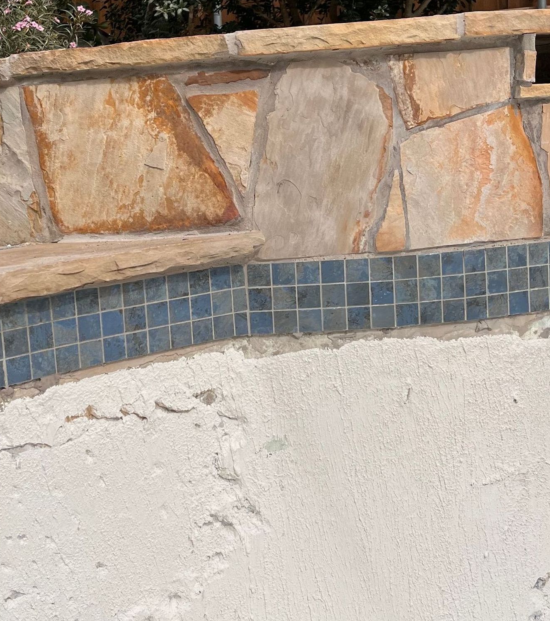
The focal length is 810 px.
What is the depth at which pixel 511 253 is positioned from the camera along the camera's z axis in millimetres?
2236

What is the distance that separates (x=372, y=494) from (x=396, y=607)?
33 cm

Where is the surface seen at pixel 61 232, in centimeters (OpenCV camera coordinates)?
(-57, -21, 215)

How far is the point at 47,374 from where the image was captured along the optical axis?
6.03ft

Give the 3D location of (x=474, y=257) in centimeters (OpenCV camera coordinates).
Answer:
(54, -14, 221)

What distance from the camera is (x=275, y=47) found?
200 centimetres

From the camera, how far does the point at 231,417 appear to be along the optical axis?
218 cm

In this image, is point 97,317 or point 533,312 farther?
point 533,312

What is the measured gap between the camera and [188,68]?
81.4 inches

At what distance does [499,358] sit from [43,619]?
1357 millimetres

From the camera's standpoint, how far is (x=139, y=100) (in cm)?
208

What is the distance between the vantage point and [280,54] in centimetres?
202

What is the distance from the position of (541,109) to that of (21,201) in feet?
4.65

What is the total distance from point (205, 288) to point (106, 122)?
1.65 feet

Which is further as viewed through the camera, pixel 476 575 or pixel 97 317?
pixel 476 575

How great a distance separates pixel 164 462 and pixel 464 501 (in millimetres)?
851

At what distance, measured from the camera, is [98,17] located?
4409 mm

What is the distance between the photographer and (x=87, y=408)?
1.92 meters

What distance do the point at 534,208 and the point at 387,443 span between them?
0.76 m

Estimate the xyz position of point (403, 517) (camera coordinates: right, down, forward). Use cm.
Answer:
(35, 57, 225)
